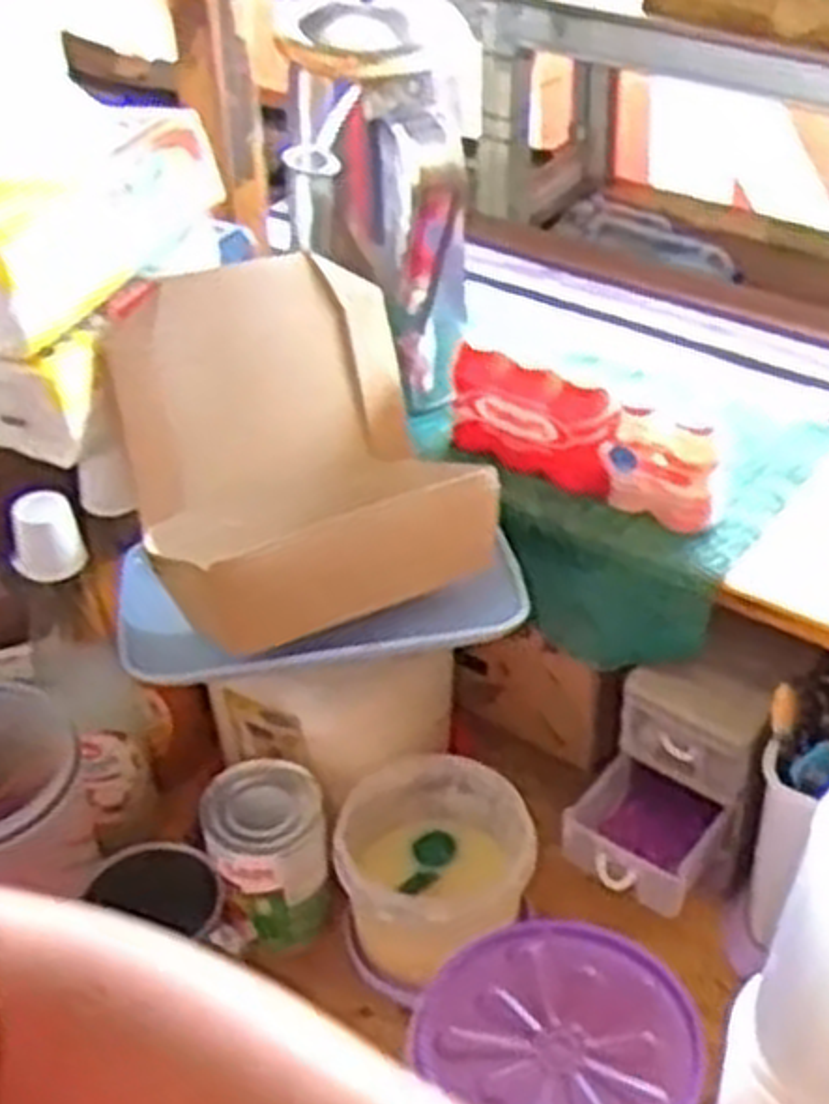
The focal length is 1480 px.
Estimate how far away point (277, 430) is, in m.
0.804
